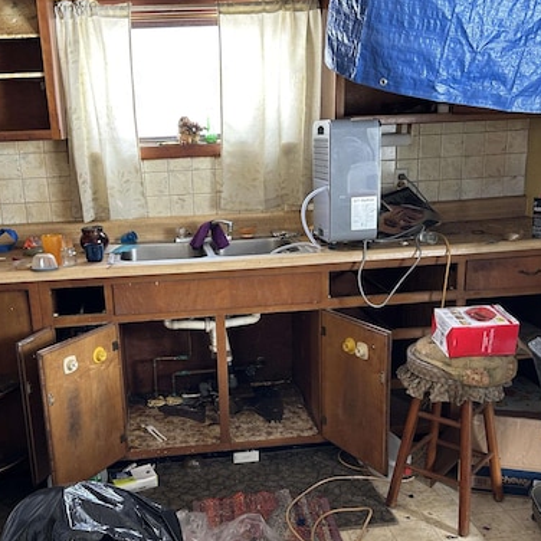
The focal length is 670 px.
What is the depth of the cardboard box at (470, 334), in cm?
212.1
